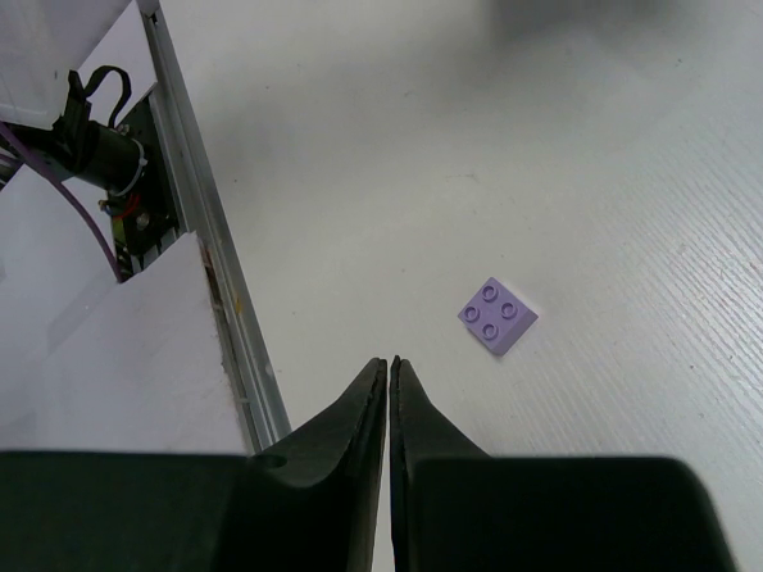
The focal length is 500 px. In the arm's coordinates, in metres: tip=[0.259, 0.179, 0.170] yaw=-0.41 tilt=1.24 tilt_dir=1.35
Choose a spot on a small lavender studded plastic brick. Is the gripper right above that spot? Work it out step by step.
Small lavender studded plastic brick: pixel (496, 317)
Where the gripper would land: (536, 418)
Error right in the picture ≈ -0.014 m
Error up in the picture ≈ 0.056 m
Picture right, in the arm's axes = (cos(yaw), sin(yaw)) = (cos(-0.41), sin(-0.41)) = (0.917, -0.399)
Picture up, in the arm's axes = (-sin(yaw), cos(yaw)) = (0.399, 0.917)
Move = error right * picture right + error up * picture up = -0.014 * (0.917, -0.399) + 0.056 * (0.399, 0.917) = (0.010, 0.057) m
Target = tip + move = (0.259, 0.179) + (0.010, 0.057) = (0.269, 0.236) m
Distance to move = sqrt(0.010^2 + 0.057^2) = 0.058 m
Lined up (within 0.02 m)? 0.058 >= 0.02, so no
